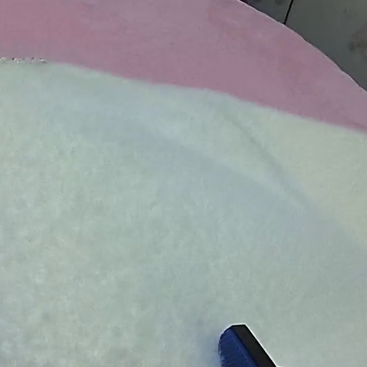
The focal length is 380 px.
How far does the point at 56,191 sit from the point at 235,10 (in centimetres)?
67.4

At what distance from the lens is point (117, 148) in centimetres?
16.3

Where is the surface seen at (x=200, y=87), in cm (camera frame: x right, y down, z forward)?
(2.1, -9.7, 38.0)

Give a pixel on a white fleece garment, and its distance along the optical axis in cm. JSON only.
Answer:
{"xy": [141, 212], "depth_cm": 14.3}

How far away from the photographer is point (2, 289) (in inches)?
4.28

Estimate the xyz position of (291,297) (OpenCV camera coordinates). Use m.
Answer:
(0.046, 0.044, 0.147)

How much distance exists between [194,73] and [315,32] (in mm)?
1228

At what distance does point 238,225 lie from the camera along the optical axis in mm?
161

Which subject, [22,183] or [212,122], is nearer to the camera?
[22,183]

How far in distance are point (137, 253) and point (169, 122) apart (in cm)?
8.8

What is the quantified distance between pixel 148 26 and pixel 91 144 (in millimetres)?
381

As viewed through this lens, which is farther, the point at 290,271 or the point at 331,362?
the point at 290,271

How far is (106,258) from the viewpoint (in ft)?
0.415

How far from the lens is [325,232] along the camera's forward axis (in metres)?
0.184

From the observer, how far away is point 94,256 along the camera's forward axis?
0.125 metres

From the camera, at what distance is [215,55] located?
46.2 cm

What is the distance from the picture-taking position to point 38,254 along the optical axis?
0.119 meters

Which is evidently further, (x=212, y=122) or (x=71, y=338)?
(x=212, y=122)
